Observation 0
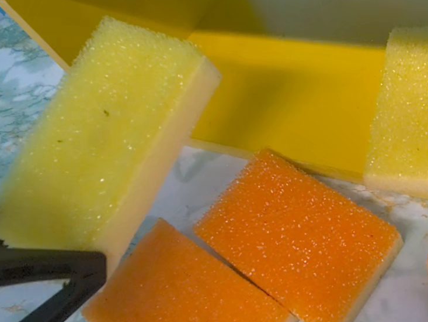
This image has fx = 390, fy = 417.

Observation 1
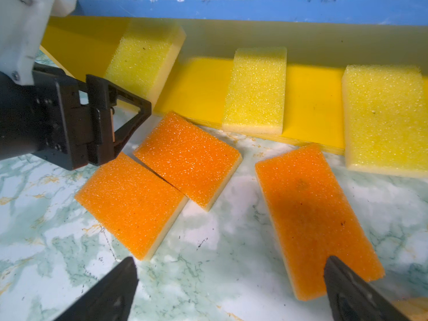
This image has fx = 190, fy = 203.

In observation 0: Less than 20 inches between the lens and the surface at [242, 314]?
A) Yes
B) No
A
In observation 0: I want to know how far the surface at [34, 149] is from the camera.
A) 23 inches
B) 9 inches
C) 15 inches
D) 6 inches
B
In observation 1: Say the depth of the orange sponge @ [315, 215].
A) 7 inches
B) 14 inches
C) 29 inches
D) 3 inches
A
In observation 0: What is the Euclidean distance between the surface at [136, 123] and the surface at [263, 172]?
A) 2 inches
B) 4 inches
B
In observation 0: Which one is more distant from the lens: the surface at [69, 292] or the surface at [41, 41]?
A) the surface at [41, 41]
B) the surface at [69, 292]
A
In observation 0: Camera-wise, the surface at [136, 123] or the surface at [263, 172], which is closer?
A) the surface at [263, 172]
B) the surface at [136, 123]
B
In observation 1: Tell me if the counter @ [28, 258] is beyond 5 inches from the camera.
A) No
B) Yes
B
